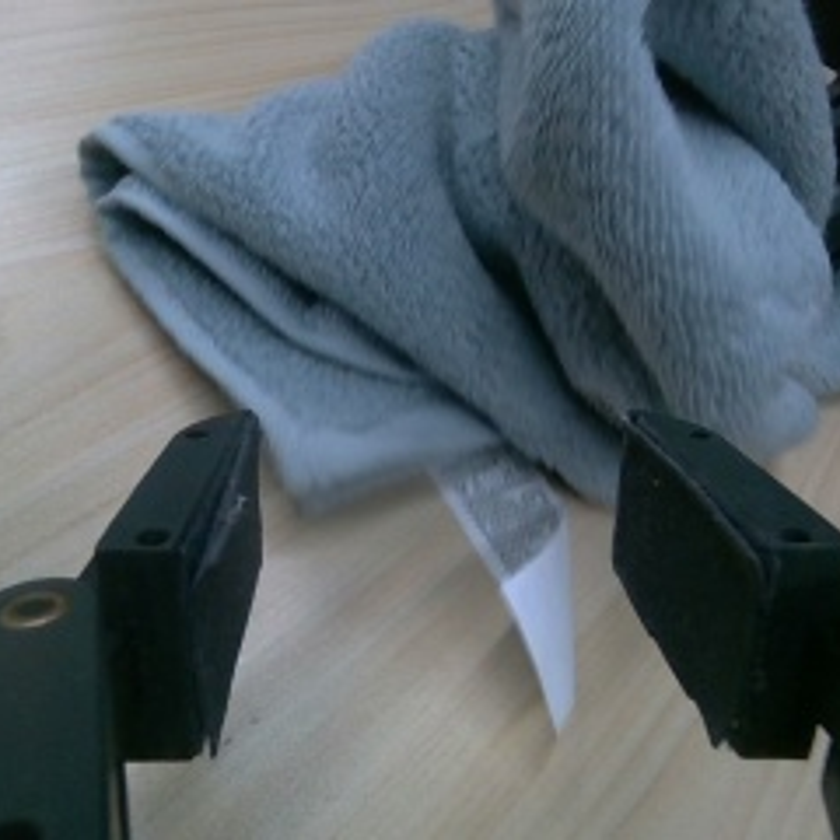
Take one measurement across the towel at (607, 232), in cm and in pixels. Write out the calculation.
Actual size ~ 15.1 cm
Edges: (202, 366), (834, 158)
Size in pixels = sqrt((834 - 202)**2 + (366 - 158)**2) = 665 px
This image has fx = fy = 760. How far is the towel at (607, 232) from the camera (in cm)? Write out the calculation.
Depth = focal length * actual size / size in pixels = 760 * 15.1 / 665 = 17.3 cm
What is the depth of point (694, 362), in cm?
15.7
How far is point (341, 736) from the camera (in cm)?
14.5
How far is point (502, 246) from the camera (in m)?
0.179
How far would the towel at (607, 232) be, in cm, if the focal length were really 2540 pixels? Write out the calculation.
Depth = focal length * actual size / size in pixels = 2540 * 15.1 / 665 = 57.7 cm
